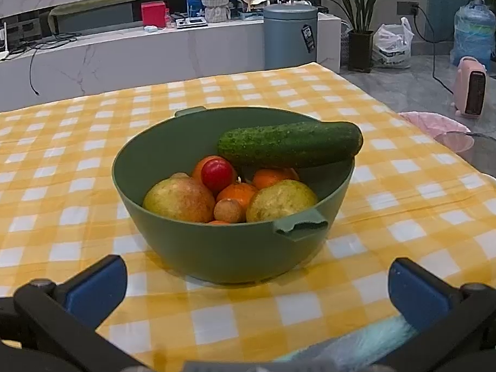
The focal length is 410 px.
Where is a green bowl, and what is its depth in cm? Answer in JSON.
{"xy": [210, 253], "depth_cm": 26.6}
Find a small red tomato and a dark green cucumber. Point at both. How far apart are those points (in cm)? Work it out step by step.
Small red tomato: at (219, 174), depth: about 36.3 cm
Dark green cucumber: at (290, 142), depth: about 33.4 cm
Difference in the image plane: about 6.6 cm
Depth difference = 36.3 - 33.4 = 2.9 cm
Straight-line distance = sqrt(difference in the image plane^2 + depth difference^2) = sqrt(6.6^2 + 2.9^2) = 7.2 cm
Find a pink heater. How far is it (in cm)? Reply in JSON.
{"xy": [471, 84], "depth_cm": 150.1}
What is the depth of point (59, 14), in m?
1.857
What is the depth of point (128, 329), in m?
0.271
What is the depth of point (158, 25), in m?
1.912
